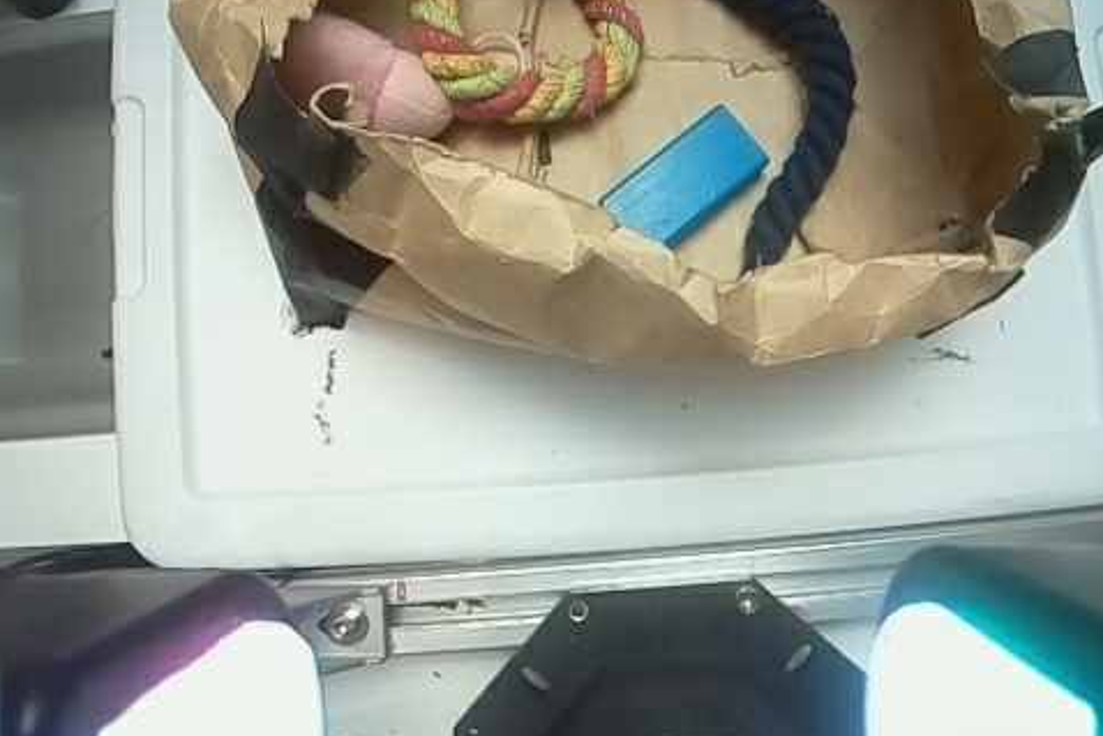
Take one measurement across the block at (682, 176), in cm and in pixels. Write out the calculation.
Actual span ≈ 3.0 cm
Edge pixels: (661, 151), (712, 213)
Apparent span = √((712 - 661)² + (213 - 151)²) = 80 px
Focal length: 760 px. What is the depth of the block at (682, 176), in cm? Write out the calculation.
Depth = focal length · actual span / apparent span = 760 · 3.0 / 80 = 28.5 cm
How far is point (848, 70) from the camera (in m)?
0.274
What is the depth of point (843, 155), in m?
0.287
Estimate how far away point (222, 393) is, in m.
0.286
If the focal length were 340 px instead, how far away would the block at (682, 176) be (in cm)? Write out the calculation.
Depth = focal length · actual span / apparent span = 340 · 3.0 / 80 = 12.8 cm
